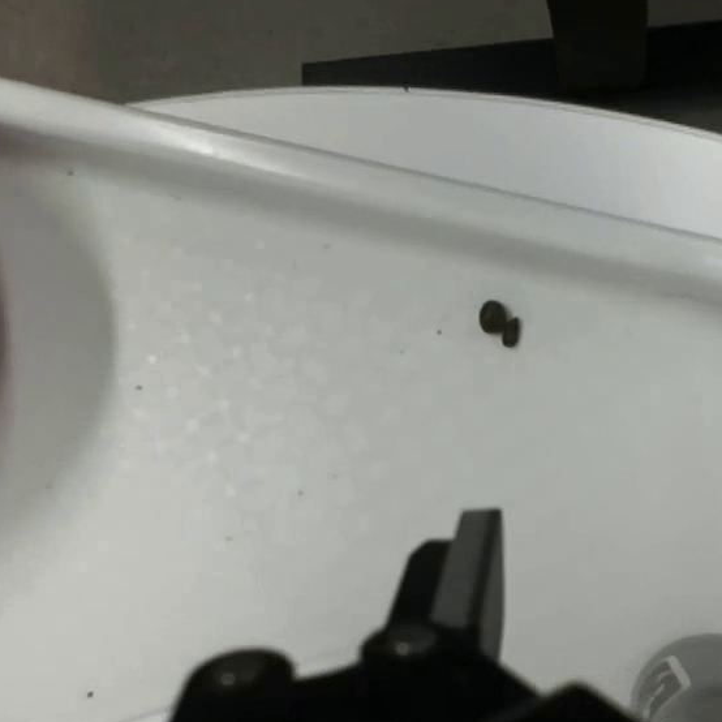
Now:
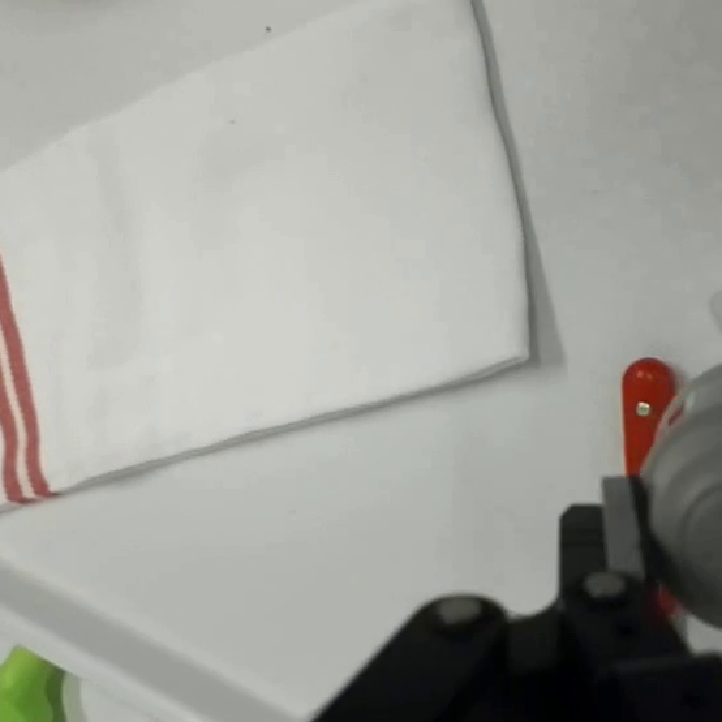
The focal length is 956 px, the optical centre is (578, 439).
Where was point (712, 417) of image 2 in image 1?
moved
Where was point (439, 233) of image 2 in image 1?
out of view
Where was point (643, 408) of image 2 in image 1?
out of view
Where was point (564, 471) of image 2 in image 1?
out of view
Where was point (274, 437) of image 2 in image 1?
out of view
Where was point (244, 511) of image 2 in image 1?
out of view
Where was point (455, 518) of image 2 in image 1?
out of view
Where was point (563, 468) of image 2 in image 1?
out of view
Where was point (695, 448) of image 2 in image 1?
moved
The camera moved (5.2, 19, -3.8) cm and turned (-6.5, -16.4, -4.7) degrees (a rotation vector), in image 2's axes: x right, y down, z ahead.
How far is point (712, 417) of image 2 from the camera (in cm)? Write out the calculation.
Same point in image 1: it moved, so can't triangulate
Estimated depth ≈ 15.8 cm
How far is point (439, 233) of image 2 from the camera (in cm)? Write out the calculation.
Same point in image 1: out of view, so can't triangulate
Estimated depth ≈ 34.5 cm
